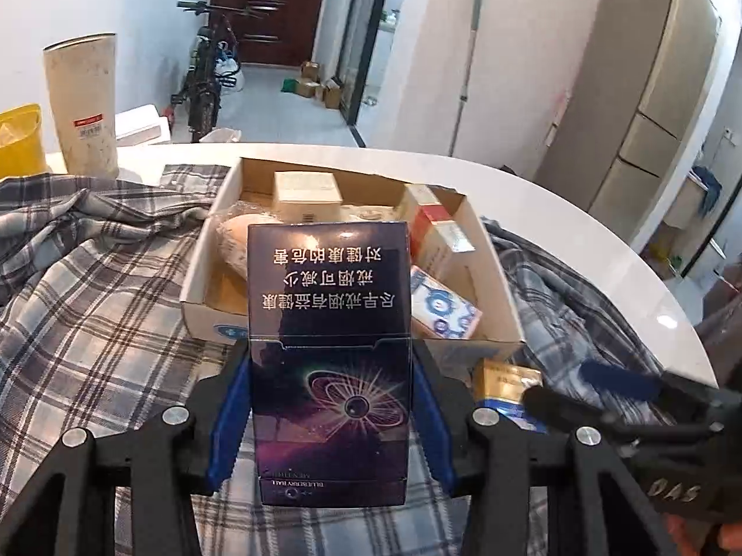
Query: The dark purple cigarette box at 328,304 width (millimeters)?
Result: The dark purple cigarette box at 328,304: about 47mm.
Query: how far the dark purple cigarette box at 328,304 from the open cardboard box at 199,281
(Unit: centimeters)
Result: Close to 15.8cm.
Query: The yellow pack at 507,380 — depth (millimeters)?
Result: The depth is 221mm.
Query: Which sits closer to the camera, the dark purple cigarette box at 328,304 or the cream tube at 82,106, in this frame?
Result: That would be the dark purple cigarette box.
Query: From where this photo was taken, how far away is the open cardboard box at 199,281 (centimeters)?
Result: The depth is 23.5cm.
